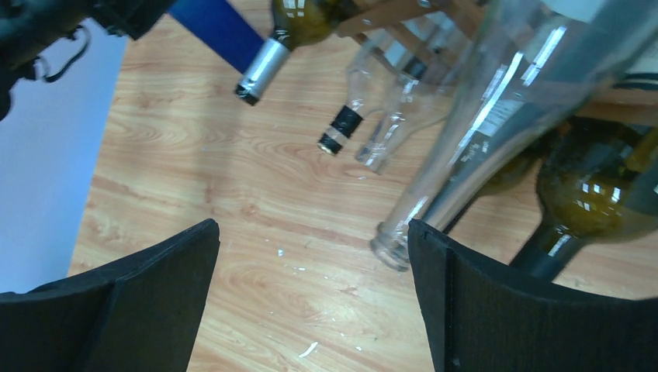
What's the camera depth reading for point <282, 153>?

50.9 cm.

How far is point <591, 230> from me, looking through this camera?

20.8 cm.

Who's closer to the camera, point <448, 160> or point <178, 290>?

Point <178, 290>.

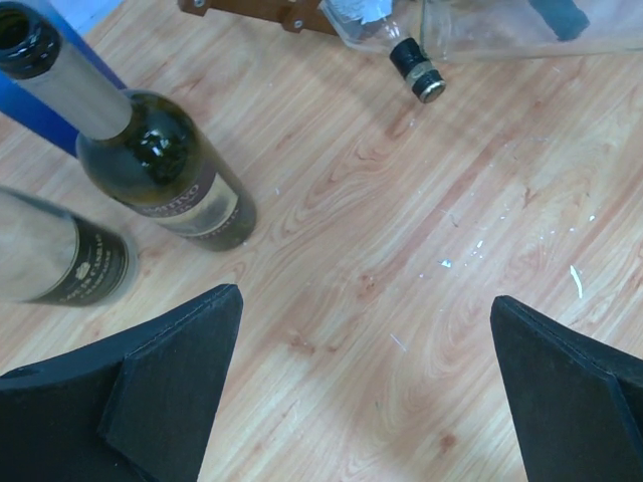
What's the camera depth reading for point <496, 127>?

46.3 cm.

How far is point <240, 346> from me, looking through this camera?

43.7 cm.

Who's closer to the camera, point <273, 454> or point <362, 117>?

Point <273, 454>.

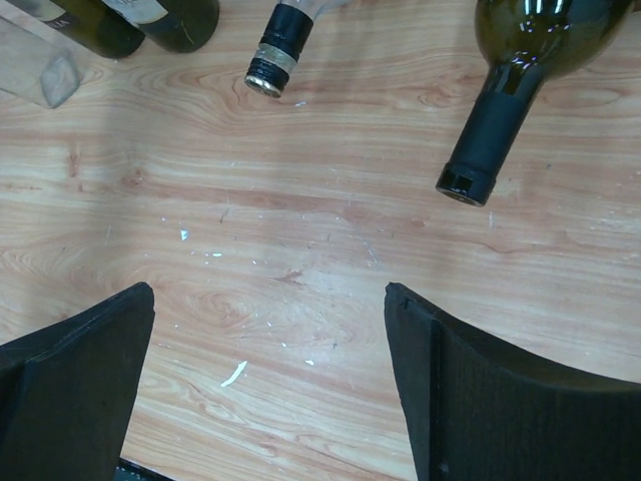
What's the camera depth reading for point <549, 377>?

7.2 cm.

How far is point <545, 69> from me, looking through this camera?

23.2 cm.

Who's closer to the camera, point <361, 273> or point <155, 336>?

Point <361, 273>.

